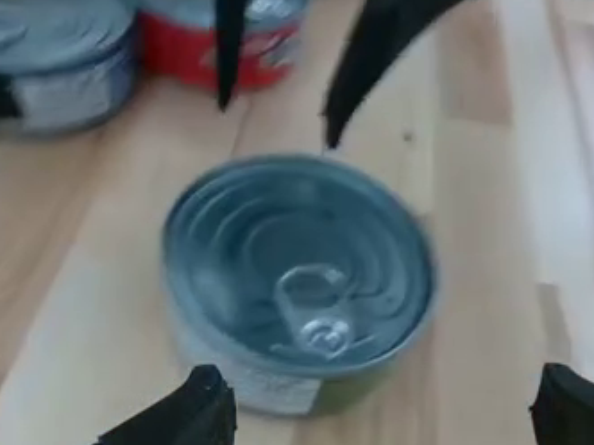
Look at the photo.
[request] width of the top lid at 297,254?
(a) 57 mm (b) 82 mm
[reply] (b)
